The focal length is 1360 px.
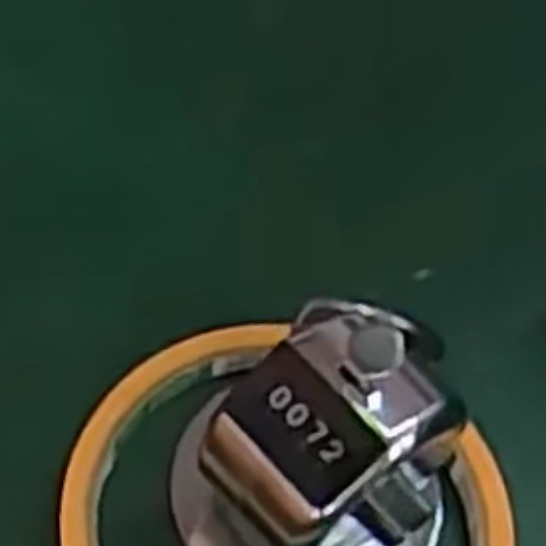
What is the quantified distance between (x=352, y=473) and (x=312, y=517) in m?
0.011

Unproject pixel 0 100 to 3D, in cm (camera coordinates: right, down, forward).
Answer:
(-6.5, -4.1, 32.6)

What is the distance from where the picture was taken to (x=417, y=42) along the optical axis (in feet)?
1.267

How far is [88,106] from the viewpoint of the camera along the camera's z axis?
33.5 centimetres

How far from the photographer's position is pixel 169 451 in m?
0.284

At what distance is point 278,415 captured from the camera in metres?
0.242

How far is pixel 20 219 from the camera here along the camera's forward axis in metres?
0.311

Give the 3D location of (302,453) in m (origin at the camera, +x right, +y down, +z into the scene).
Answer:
(0.005, 0.032, 0.240)

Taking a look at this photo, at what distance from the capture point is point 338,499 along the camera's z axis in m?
0.238

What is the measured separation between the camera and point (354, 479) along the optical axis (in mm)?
237

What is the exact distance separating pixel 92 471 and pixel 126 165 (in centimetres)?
8.9

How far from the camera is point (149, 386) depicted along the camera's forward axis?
284 mm

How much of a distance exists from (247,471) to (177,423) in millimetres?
45

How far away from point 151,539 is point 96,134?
0.105 meters

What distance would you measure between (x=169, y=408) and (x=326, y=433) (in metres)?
0.056

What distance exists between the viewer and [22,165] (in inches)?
12.52

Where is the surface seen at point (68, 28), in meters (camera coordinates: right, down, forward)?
(-0.051, -0.061, 0.341)

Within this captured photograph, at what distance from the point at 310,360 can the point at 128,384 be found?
0.173ft
